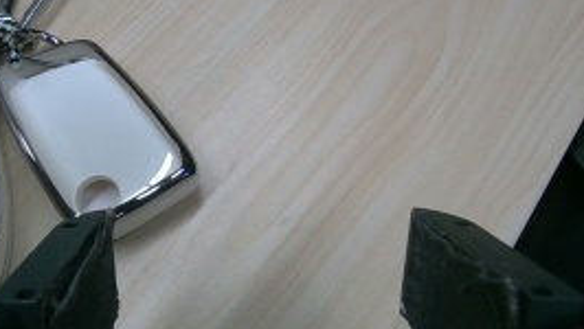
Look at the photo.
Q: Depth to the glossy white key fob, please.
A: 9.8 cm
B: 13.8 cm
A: B: 13.8 cm
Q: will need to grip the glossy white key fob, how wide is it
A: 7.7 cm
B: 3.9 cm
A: B: 3.9 cm
